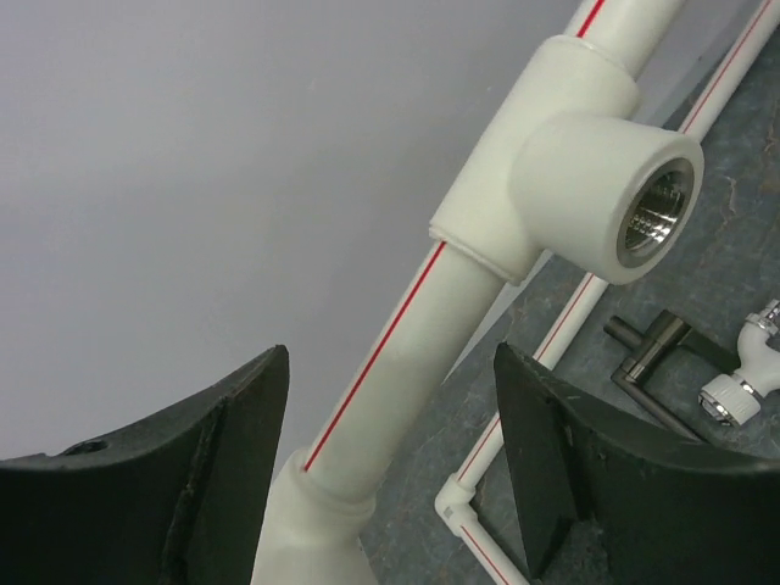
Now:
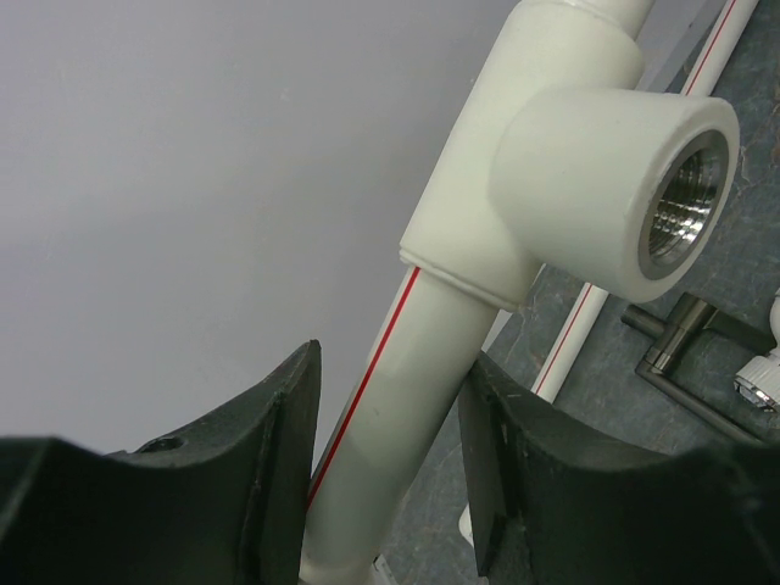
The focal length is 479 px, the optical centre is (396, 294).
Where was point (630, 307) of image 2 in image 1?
[613, 318]
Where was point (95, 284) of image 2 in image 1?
[116, 244]
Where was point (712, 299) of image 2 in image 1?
[688, 318]
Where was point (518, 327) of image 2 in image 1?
[507, 326]
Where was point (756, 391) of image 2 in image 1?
[716, 406]
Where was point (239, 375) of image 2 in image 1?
[239, 344]
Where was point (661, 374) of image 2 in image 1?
[634, 383]
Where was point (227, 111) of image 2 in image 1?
[258, 94]
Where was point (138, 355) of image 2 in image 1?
[148, 315]
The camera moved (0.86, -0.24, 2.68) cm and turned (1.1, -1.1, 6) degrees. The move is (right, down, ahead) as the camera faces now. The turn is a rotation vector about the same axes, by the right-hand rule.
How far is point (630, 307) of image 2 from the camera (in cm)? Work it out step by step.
In image 1: (613, 318)
Lens distortion: small
Corrected for the turn = (613, 318) rotated by (-1.1, 1.1, -6) degrees = (626, 304)
Shift in x = 626 - 630 = -4 px, too small to triangulate
Depth ≈ 44.9 cm
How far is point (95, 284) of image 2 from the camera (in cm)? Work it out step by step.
In image 1: (116, 244)
Lens distortion: small
Corrected for the turn = (116, 244) rotated by (-1.1, 1.1, -6) degrees = (125, 282)
Shift in x = 125 - 95 = 30 px
Pixels from centre = 125 - 396 = -271 px
Depth = (focal length × move right - pixels from centre × move ahead) / shift = (479 × 0.86 - (-271) × 2.68) / 30 = (411.94 - (-726.28)) / 30 = 1138.22 / 30 = 37.9 cm
